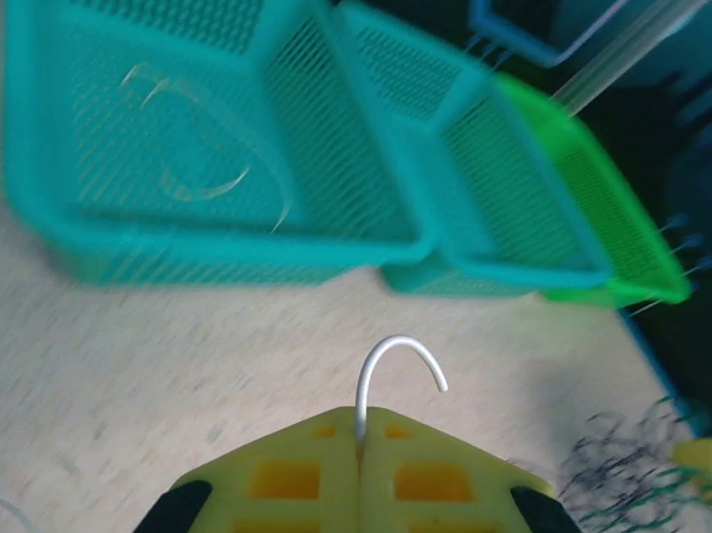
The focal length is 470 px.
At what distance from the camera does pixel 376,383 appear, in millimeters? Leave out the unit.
385
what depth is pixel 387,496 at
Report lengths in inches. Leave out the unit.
2.4
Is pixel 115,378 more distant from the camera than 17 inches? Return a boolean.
false
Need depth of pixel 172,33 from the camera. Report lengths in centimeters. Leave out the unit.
45.9
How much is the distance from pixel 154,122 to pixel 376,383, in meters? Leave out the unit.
0.286
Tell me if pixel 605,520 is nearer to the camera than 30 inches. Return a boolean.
true
